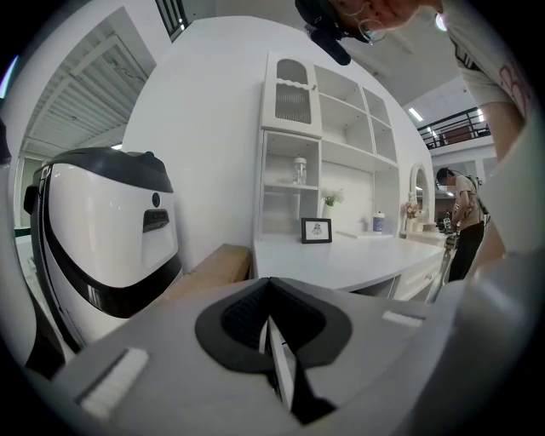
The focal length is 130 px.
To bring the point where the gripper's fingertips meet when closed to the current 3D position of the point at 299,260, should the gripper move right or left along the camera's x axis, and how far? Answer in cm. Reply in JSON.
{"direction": "right", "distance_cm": 7.3}

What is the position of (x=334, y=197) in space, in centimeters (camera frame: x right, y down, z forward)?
(32.4, -9.5, 61.8)

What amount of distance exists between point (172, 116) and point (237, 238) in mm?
1002

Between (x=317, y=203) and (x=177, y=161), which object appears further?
(x=177, y=161)

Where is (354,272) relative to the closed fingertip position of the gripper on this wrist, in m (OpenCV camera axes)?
(0.199, 0.085, 0.162)

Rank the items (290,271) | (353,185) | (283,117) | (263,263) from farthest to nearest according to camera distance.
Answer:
(353,185), (283,117), (263,263), (290,271)

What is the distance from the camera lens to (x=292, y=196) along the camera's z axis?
2.680 feet

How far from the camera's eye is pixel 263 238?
1.954 ft

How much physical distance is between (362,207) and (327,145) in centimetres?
62.8

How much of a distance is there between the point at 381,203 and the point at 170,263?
144.1 centimetres

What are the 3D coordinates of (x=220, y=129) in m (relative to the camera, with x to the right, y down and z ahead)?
(-0.330, -0.563, 0.710)

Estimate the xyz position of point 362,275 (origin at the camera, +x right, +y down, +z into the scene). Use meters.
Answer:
(0.216, 0.140, 0.252)

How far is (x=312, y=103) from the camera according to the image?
1.739 ft

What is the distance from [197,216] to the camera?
2.402ft

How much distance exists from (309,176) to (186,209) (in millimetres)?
754

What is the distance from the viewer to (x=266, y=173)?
0.787 m

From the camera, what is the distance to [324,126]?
0.827m

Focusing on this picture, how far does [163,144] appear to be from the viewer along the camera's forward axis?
0.660 m

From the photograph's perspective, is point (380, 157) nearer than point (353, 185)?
Yes

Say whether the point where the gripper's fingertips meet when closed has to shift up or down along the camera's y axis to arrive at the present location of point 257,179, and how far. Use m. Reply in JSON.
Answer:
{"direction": "up", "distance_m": 0.214}

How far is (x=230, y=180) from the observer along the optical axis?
29.32 inches

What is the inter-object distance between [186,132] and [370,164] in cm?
129.7

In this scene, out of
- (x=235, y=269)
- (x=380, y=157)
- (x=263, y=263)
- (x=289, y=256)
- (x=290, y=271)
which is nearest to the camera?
(x=290, y=271)

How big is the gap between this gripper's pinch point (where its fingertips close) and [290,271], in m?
0.192

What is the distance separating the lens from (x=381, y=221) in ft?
2.534

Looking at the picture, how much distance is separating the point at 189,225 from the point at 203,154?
1.490 feet

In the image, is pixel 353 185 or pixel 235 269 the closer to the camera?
pixel 235 269
